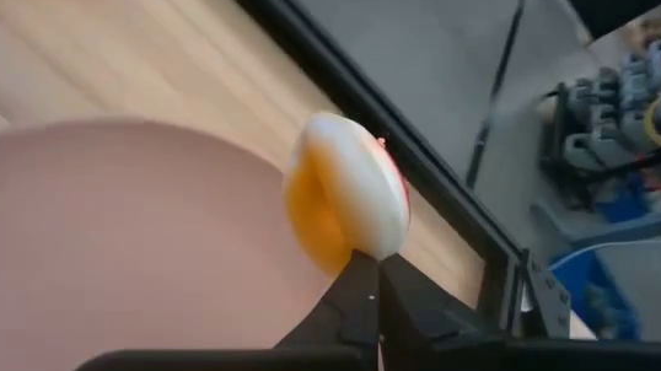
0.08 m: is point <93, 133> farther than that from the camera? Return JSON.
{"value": true}

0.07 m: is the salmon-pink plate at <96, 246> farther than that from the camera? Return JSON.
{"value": true}

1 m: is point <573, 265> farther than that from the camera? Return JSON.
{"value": true}

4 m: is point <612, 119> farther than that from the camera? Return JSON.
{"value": false}

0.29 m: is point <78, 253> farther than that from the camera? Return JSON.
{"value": false}

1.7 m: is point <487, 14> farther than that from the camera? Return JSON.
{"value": true}

